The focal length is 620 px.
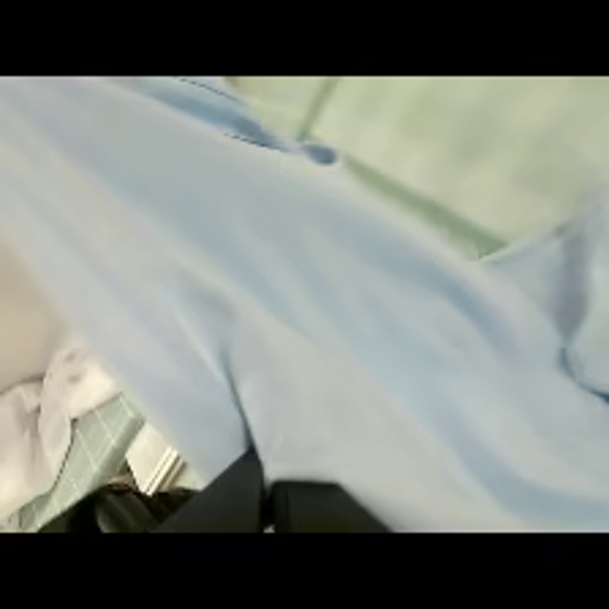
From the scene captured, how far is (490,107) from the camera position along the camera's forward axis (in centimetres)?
49.8

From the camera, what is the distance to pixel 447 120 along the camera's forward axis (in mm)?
529

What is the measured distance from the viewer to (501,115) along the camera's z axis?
1.602 feet

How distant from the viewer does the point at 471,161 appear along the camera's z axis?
0.500m

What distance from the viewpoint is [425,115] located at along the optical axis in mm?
549

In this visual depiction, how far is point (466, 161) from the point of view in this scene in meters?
0.504

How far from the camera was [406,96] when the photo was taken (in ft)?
1.874

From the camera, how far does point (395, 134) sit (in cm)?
57.1

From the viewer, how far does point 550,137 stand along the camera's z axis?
1.484ft
